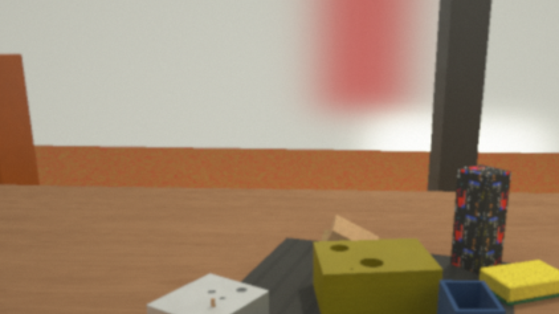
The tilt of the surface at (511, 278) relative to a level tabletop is 1 deg.
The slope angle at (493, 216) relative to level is 90 deg.
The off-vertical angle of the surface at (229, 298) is 90 deg.
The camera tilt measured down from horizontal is 12 deg.
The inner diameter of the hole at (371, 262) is 33 millimetres.
